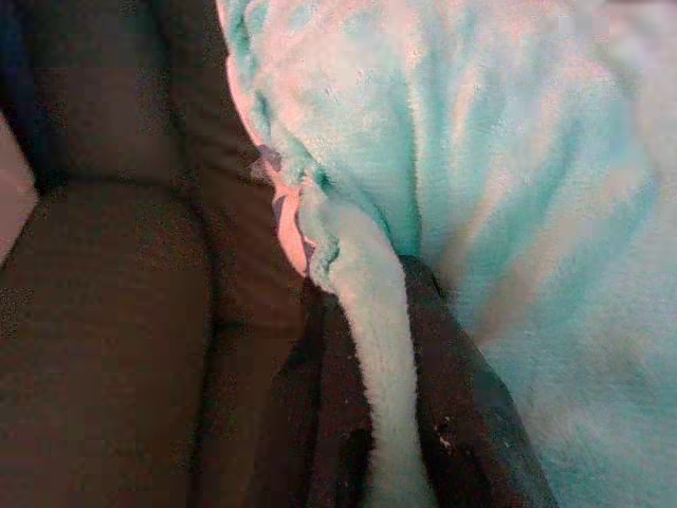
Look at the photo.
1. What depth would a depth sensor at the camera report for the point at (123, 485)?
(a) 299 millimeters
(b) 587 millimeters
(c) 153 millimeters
a
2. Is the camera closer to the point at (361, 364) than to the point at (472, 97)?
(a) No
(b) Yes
b
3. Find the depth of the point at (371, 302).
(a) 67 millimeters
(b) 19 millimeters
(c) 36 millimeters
a
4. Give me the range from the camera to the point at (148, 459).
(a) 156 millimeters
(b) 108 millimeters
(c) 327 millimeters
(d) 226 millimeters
c
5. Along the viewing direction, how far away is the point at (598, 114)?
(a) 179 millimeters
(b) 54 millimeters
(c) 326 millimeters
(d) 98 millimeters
d
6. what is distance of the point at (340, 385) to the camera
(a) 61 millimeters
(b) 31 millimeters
a
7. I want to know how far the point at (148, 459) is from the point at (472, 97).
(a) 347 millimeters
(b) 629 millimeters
a
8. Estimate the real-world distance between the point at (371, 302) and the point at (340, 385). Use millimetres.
13 millimeters
